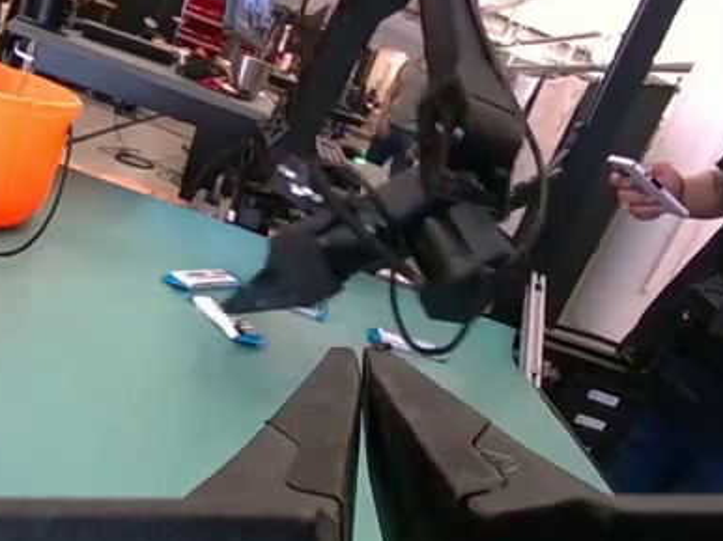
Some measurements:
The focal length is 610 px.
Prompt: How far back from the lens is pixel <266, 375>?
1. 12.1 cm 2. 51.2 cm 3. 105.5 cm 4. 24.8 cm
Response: 2

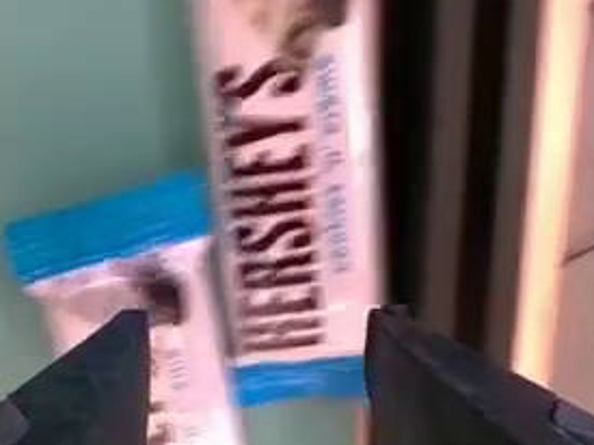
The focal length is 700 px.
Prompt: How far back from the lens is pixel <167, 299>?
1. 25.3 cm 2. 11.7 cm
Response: 2

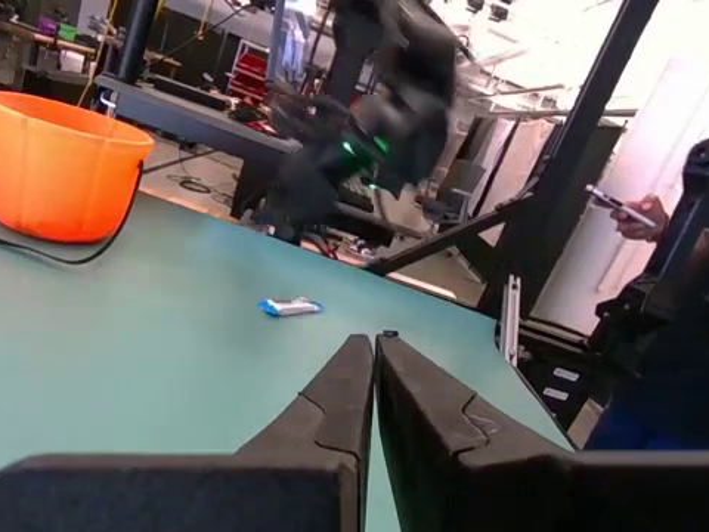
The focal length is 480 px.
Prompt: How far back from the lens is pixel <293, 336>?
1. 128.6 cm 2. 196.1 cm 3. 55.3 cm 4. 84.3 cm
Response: 3

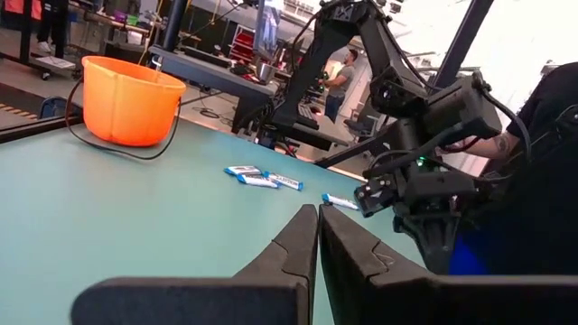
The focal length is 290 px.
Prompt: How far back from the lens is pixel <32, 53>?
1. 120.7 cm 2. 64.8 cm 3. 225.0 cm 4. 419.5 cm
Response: 4

